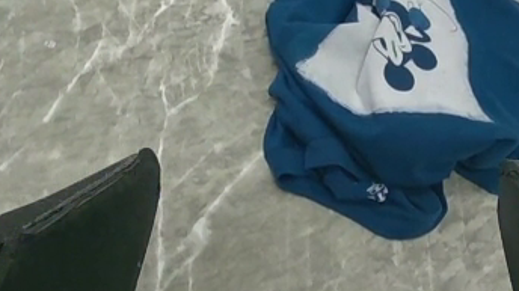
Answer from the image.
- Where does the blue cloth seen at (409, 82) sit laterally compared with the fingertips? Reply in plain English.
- For the blue cloth: 4.9 centimeters right.
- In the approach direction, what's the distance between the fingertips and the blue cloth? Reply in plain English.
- 21.8 centimeters along the approach axis.
